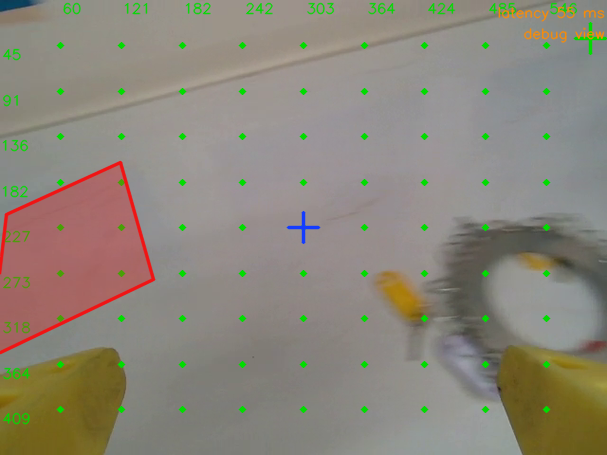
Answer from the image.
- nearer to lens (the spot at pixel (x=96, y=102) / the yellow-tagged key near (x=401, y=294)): The yellow-tagged key near (x=401, y=294)
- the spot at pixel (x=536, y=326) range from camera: 277 mm
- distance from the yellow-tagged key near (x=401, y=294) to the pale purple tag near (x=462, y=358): 65 mm
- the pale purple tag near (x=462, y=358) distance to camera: 267 mm
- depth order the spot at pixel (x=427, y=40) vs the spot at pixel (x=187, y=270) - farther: The spot at pixel (x=427, y=40)
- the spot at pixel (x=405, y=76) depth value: 499 mm
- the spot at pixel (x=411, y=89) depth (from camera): 479 mm
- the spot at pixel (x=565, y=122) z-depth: 414 mm
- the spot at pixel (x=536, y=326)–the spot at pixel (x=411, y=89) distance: 326 mm
